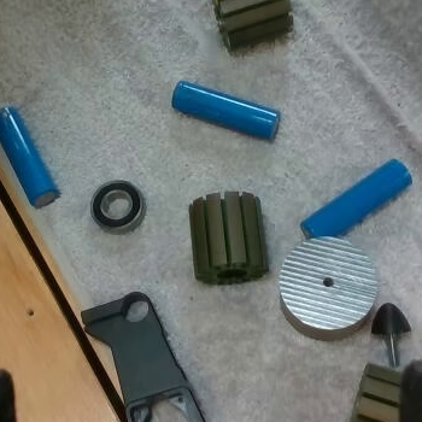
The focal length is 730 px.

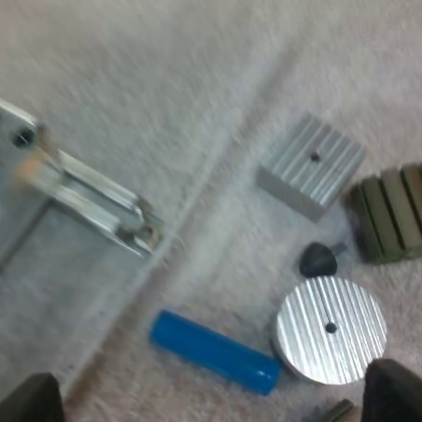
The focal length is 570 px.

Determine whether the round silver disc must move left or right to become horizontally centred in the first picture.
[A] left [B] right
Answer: A
